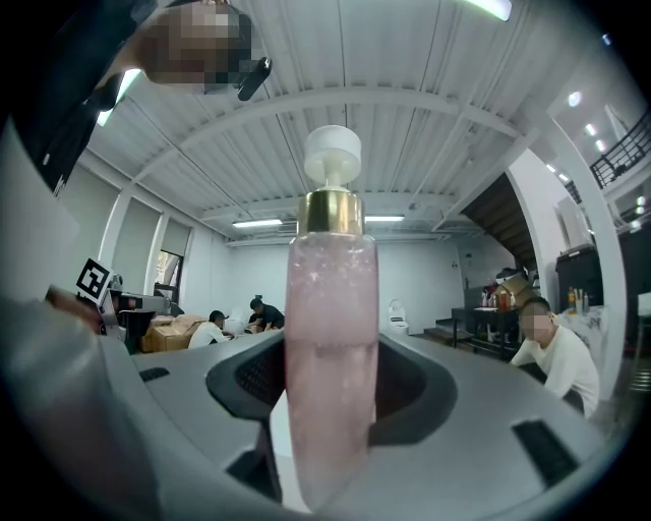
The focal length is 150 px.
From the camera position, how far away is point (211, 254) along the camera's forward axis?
11.710ft

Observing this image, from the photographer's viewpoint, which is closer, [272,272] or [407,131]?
[407,131]

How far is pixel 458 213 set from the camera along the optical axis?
8.305 feet

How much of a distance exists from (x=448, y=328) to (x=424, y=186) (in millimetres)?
3218

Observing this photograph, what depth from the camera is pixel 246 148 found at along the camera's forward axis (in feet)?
5.222

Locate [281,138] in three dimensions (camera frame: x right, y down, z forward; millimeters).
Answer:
(-572, -1438, 1532)

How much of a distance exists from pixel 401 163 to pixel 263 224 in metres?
2.741

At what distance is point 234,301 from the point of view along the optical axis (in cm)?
402.9

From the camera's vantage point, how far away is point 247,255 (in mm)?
4310

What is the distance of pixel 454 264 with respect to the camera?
11.922 feet

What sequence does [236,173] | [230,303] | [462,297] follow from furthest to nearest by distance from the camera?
[230,303] > [462,297] > [236,173]

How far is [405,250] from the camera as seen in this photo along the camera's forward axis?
3.858 metres

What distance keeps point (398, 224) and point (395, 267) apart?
1.093 m

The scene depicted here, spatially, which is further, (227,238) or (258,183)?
(227,238)

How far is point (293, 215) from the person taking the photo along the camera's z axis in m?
3.357

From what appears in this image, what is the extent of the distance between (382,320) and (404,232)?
228.9cm

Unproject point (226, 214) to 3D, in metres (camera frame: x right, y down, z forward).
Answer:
(-2.166, -0.935, 2.834)

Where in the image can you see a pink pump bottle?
(331, 346)
